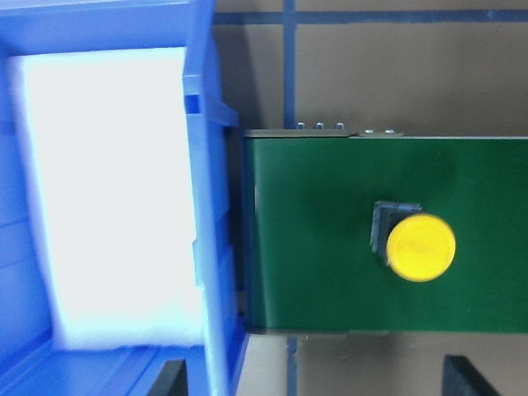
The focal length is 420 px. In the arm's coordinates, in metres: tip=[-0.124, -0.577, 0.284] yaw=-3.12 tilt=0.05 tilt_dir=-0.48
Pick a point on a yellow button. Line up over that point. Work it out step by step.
Yellow button: pixel (422, 244)
Where the gripper would land: (306, 278)
Gap right in the image: about 0.068 m
Gap up in the image: about 0.034 m
Image right, in the arm's axes = (cos(yaw), sin(yaw)) = (cos(-3.12), sin(-3.12)) = (-1.000, -0.022)
Image up, in the arm's axes = (-sin(yaw), cos(yaw)) = (0.022, -1.000)
Move = gap right * image right + gap up * image up = 0.068 * (-1.000, -0.022) + 0.034 * (0.022, -1.000) = (-0.067, -0.035) m
Goal = tip + move = (-0.124, -0.577) + (-0.067, -0.035) = (-0.191, -0.612) m
Distance to move = sqrt((-0.067)^2 + (-0.035)^2) = 0.076 m
Lined up to begin with (within 0.02 m)? 0.076 >= 0.02, so no
